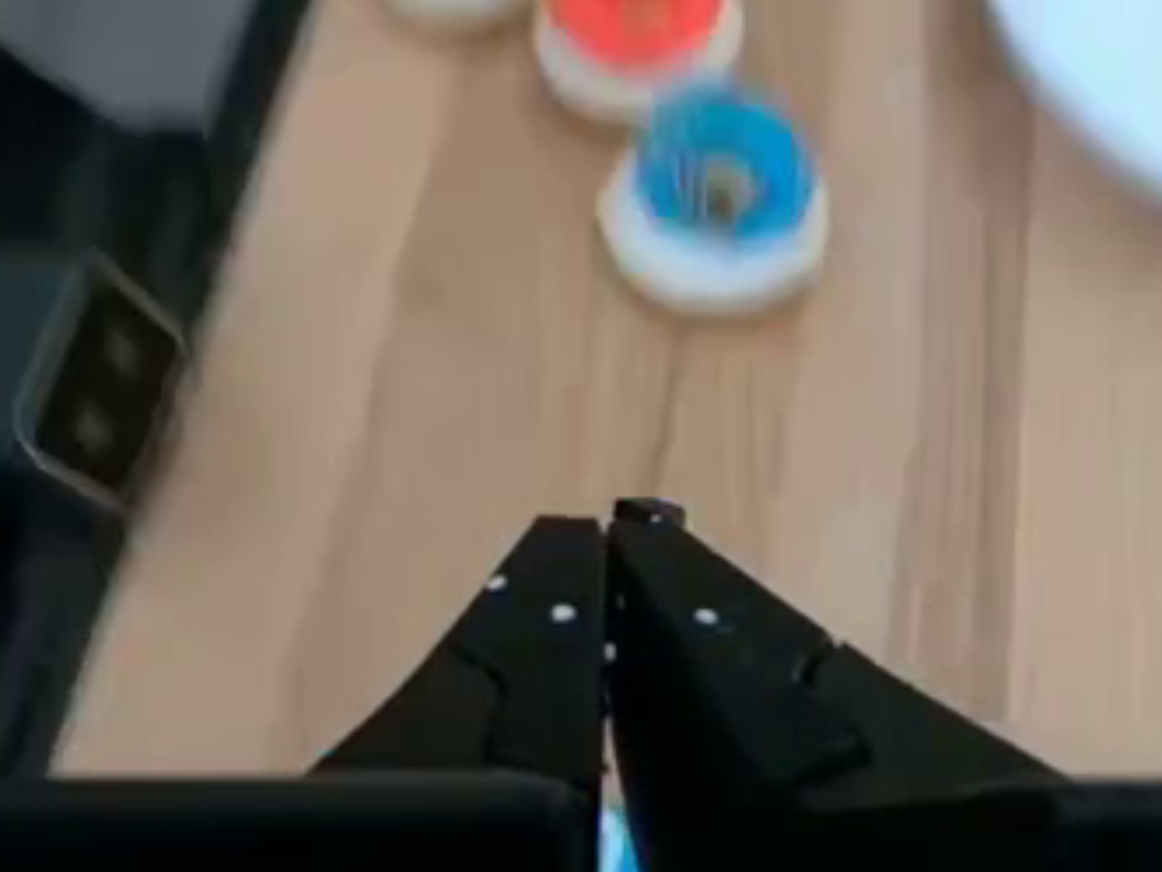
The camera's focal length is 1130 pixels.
the blue donut physical width - 1.5 in
